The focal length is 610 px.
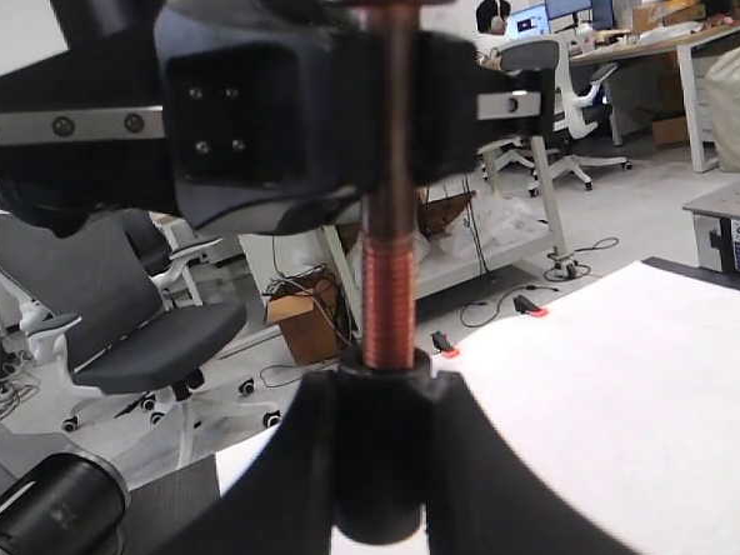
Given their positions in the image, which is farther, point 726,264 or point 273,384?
point 273,384

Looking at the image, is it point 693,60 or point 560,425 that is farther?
point 693,60

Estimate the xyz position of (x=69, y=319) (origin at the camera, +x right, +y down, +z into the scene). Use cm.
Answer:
(-104.9, 14.5, 216.0)

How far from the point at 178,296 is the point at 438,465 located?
334.9 centimetres

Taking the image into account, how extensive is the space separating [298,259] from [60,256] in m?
1.032

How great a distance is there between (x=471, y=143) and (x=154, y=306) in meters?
2.604

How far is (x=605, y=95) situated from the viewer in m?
4.292

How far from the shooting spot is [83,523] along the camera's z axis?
0.408 meters

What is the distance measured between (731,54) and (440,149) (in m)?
3.884

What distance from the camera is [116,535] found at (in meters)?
0.432

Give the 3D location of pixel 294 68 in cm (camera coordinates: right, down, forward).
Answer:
(-1.1, -3.1, 9.0)

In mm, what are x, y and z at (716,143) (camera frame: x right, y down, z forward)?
(1923, -746, 3342)

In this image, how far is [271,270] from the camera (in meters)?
2.996

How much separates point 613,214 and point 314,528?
11.526 ft

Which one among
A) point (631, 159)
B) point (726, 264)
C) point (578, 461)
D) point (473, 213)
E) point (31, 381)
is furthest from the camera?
point (631, 159)

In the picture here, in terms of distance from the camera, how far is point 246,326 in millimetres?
3311

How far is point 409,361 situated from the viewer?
0.105 meters

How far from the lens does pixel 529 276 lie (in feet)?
9.484

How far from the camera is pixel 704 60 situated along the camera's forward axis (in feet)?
11.124

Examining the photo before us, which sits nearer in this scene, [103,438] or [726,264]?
[726,264]

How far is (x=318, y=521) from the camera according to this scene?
2.85 inches

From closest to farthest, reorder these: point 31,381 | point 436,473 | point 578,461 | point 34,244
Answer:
point 436,473 → point 578,461 → point 34,244 → point 31,381

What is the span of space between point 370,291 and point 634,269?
2.631ft
